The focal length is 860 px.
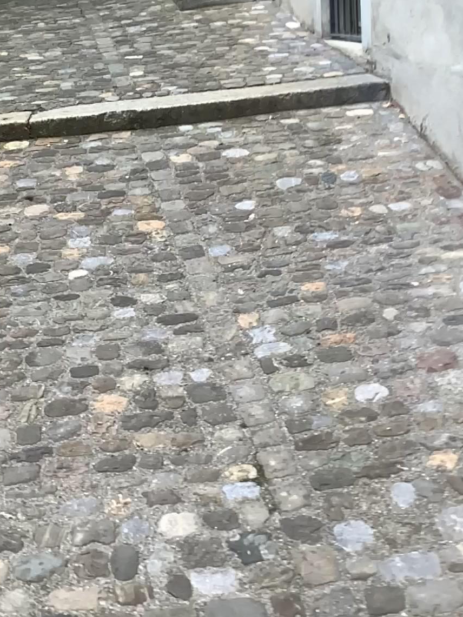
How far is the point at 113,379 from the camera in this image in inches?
92.6

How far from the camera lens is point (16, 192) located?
136 inches

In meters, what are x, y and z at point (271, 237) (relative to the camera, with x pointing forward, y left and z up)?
(3.04, -0.14, 0.25)

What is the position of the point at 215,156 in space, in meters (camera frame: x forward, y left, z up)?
(3.69, 0.07, 0.64)

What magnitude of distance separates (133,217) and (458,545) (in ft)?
6.04

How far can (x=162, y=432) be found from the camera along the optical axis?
2162 millimetres

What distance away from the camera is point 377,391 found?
7.44ft

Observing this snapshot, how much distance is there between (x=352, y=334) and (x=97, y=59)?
3.11 m

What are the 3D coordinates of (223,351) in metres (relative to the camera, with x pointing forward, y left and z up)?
(2.46, 0.02, -0.12)

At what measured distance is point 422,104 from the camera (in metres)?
3.64

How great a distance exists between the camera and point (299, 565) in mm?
1795

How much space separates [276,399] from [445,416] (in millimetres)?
426

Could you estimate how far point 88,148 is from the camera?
3830 mm

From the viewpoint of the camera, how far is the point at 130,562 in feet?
5.91

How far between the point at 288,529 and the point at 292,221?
4.88ft

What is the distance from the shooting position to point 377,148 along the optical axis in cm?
367
